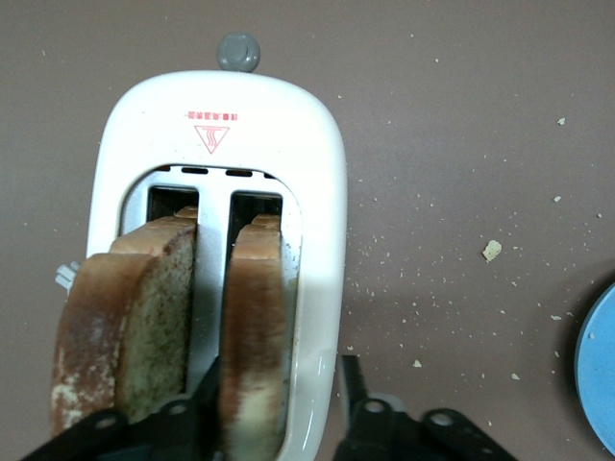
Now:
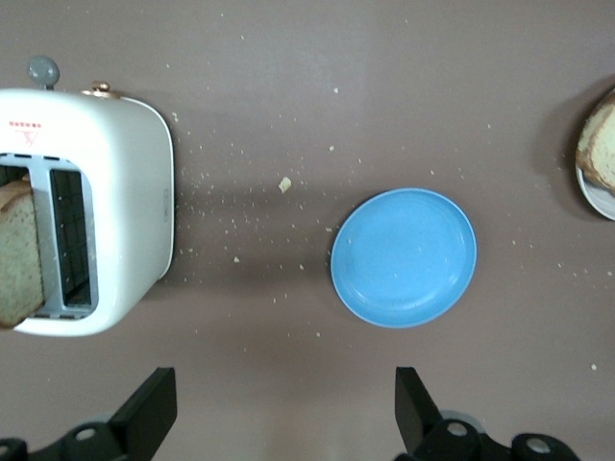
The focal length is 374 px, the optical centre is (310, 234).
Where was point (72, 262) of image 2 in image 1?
hidden
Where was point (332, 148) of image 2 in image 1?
[557, 199]
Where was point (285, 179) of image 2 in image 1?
[493, 242]
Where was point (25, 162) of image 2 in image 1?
[196, 182]
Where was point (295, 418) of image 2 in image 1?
out of view
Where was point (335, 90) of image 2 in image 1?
[561, 121]
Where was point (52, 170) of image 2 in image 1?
[234, 194]
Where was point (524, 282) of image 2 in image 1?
out of view
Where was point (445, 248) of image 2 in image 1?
out of view
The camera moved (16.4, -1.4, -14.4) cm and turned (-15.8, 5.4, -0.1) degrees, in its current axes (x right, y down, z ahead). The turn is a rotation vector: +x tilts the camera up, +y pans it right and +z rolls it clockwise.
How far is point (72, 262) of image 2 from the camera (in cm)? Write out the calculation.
Same point in image 1: hidden, so can't triangulate
Depth: about 35.0 cm
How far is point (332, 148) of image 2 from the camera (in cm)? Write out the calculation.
Same point in image 1: (557, 199)
Lens distortion: small
With the camera's turn undone = (557, 199) rotated by (15.8, -5.4, 0.1) degrees = (523, 95)
Shift in x = 523 - 332 = 191 px
Pixels from centre = 523 - 310 = 213 px
Depth = (focal length * move right - pixels from centre * move ahead) / shift = (374 * 16.4 - 213 * (-14.4)) / 191 = (6133.6 - (-3067.2)) / 191 = 9200.8 / 191 = 48.2 cm
